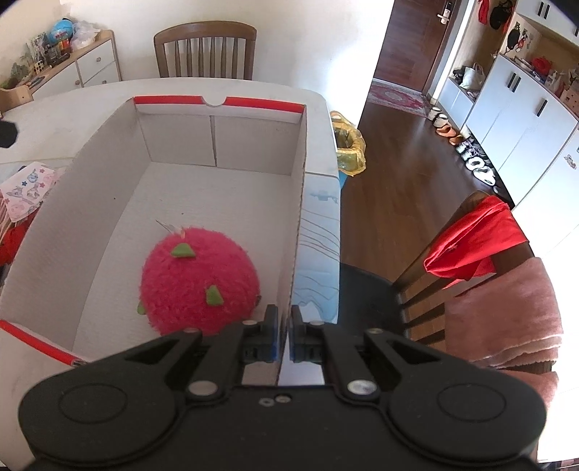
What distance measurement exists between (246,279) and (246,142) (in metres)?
0.187

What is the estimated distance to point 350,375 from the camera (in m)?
0.062

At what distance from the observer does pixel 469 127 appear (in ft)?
6.013

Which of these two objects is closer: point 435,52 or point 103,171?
point 103,171

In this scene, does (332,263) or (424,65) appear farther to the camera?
(424,65)

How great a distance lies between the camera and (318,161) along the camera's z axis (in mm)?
370

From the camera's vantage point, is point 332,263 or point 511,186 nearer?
point 332,263

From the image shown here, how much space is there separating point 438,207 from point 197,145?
1558 mm

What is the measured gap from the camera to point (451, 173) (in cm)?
169.8

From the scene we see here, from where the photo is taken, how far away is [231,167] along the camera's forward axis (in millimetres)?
344

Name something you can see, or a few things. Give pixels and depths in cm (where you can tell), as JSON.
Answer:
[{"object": "counter", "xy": [72, 105]}, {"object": "red cloth", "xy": [474, 239], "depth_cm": 38.0}, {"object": "wooden chair", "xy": [205, 29], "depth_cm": 81.0}, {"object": "pale printed cloth", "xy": [27, 190]}, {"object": "cardboard box", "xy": [116, 152], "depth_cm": 25.1}]

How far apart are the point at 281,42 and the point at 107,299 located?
3.965 feet

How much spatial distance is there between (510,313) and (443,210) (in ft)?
4.483

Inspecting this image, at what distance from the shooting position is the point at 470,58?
1.729m

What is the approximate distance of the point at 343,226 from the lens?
1.284 metres

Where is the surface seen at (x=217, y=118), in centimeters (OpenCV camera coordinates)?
(-8.0, -15.1, 28.1)

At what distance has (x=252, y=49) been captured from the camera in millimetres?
878

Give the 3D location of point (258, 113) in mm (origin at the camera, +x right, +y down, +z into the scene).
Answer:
(-31, -150, 274)
